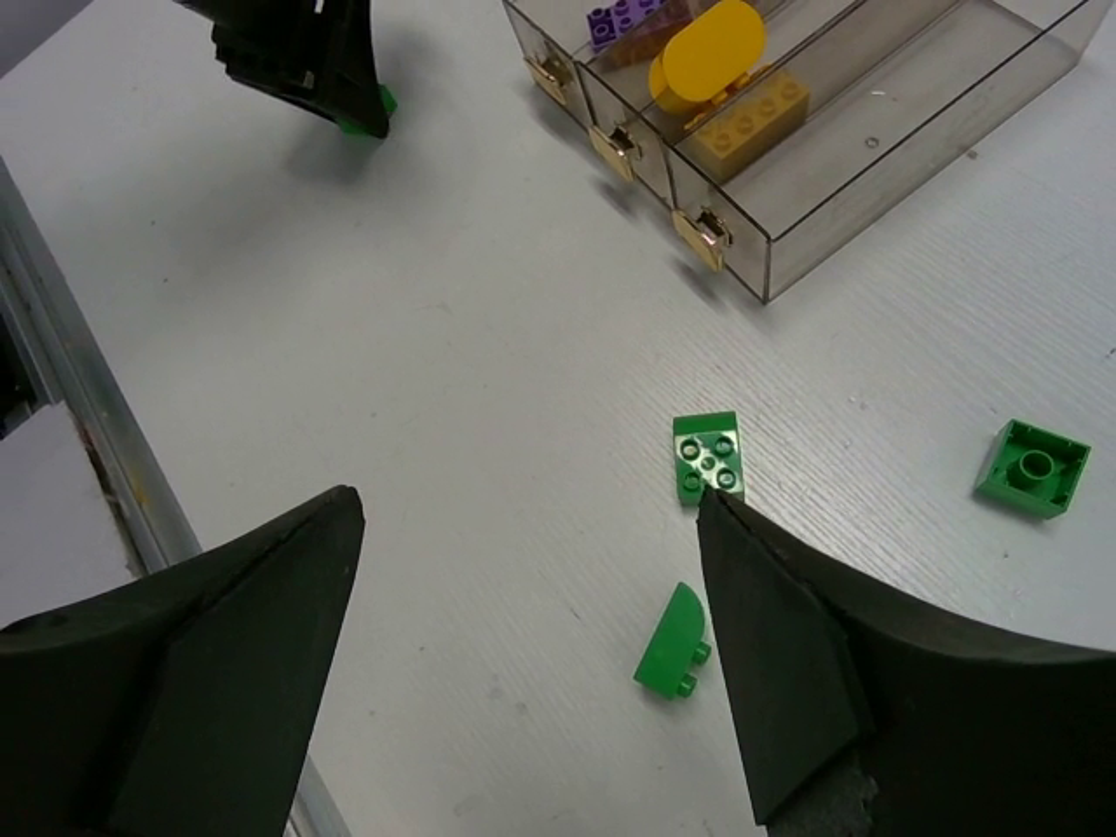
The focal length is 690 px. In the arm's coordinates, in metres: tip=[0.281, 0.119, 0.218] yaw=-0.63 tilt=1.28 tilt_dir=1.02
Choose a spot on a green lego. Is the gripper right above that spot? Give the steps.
Green lego: pixel (1033, 469)
Where the gripper would land: (646, 614)
Offset right in the picture ≈ 0.176 m
Offset up in the picture ≈ 0.056 m
Picture right, in the arm's axes = (cos(yaw), sin(yaw)) = (cos(-0.63), sin(-0.63)) = (0.808, -0.589)
Picture up, in the arm's axes = (-sin(yaw), cos(yaw)) = (0.589, 0.808)
Move = offset right * picture right + offset up * picture up = 0.176 * (0.808, -0.589) + 0.056 * (0.589, 0.808) = (0.175, -0.058) m
Target = tip + move = (0.281, 0.119) + (0.175, -0.058) = (0.456, 0.061) m
Length of the move = sqrt(0.175^2 + (-0.058)^2) = 0.184 m
Lined up (within 0.02 m)? 0.184 >= 0.02, so no
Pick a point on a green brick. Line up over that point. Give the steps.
Green brick: pixel (707, 440)
Where the gripper would land: (646, 614)
Offset right in the picture ≈ 0.035 m
Offset up in the picture ≈ 0.080 m
Picture right, in the arm's axes = (cos(yaw), sin(yaw)) = (cos(-0.63), sin(-0.63)) = (0.808, -0.589)
Picture up, in the arm's axes = (-sin(yaw), cos(yaw)) = (0.589, 0.808)
Move = offset right * picture right + offset up * picture up = 0.035 * (0.808, -0.589) + 0.080 * (0.589, 0.808) = (0.075, 0.044) m
Target = tip + move = (0.281, 0.119) + (0.075, 0.044) = (0.356, 0.163) m
Length of the move = sqrt(0.075^2 + 0.044^2) = 0.087 m
Lined up before moving (within 0.02 m)? 0.087 >= 0.02, so no
